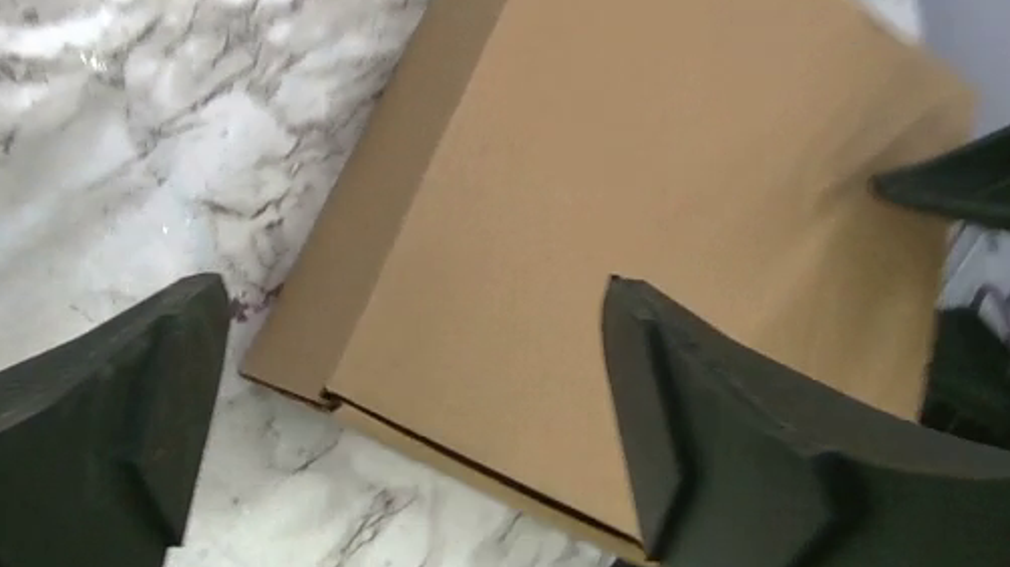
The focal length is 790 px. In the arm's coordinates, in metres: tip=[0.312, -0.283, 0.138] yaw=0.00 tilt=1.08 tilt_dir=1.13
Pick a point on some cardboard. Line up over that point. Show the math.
Cardboard: pixel (636, 91)
Where the gripper would land: (173, 272)
Error right in the picture ≈ 0.141 m
Error up in the picture ≈ 0.064 m
Picture right, in the arm's axes = (cos(yaw), sin(yaw)) = (cos(0.00), sin(0.00)) = (1.000, 0.000)
Picture up, in the arm's axes = (-sin(yaw), cos(yaw)) = (0.000, 1.000)
Move = error right · picture right + error up · picture up = 0.141 · (1.000, 0.000) + 0.064 · (0.000, 1.000) = (0.141, 0.064) m
Target = tip + move = (0.312, -0.283) + (0.141, 0.064) = (0.453, -0.219) m
Length of the move = √(0.141² + 0.064²) = 0.155 m
Lined up before the move (within 0.02 m)? 0.155 ≥ 0.02, so no
